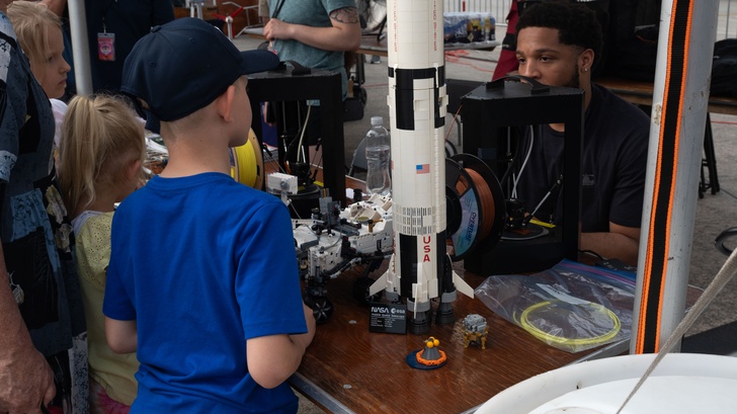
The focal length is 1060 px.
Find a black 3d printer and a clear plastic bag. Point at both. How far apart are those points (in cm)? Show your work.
Black 3d printer: at (495, 157), depth ≈ 211.3 cm
Clear plastic bag: at (565, 305), depth ≈ 196.1 cm
Offset across the image ≈ 29.8 cm
Depth offset = 211.3 − 196.1 = 15.2 cm
Total distance = √(offset across the image² + depth offset²) = √(29.8² + 15.2²) = 33.5 cm
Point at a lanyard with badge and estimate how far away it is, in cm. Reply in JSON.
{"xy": [104, 32], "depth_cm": 382.0}
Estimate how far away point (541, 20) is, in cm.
271.9
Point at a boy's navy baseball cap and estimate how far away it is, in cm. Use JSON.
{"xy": [187, 68], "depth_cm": 166.1}
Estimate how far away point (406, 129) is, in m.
1.818
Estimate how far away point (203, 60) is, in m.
1.672
